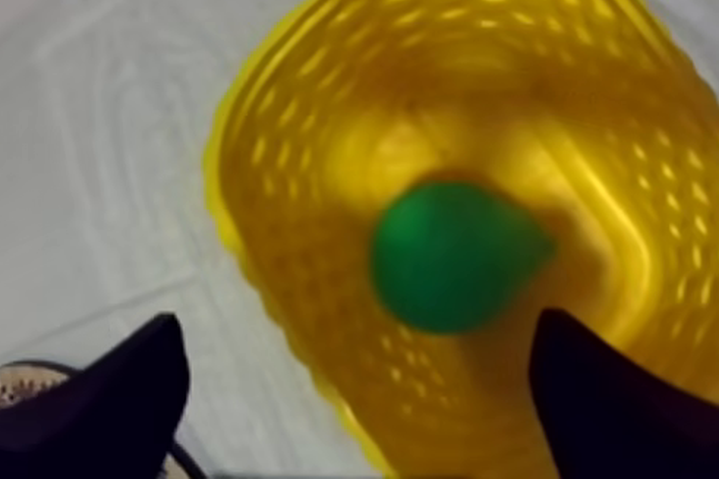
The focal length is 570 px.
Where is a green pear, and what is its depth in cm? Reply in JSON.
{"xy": [450, 254], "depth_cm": 28.4}
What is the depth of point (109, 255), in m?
0.341
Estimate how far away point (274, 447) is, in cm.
31.5
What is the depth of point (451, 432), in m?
0.237
